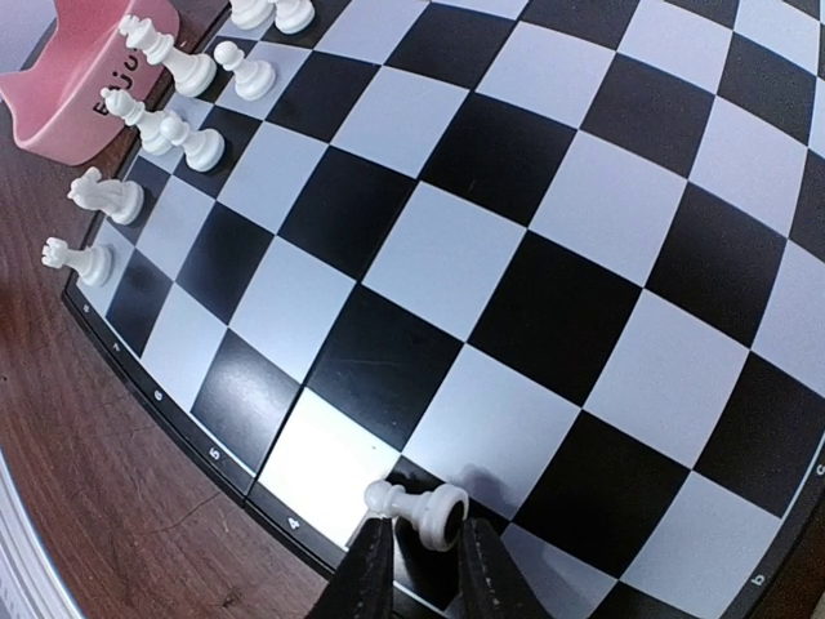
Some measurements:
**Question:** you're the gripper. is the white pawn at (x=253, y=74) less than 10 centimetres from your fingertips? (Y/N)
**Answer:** N.

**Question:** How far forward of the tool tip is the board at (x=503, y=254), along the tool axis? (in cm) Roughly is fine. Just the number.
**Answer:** 4

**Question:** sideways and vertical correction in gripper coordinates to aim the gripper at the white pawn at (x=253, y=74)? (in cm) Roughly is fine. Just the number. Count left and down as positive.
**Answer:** [6, -11]

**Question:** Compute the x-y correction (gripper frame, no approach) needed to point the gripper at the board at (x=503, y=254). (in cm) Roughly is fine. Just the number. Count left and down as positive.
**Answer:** [-2, -6]

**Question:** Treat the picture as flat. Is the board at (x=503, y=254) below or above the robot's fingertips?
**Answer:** Above.

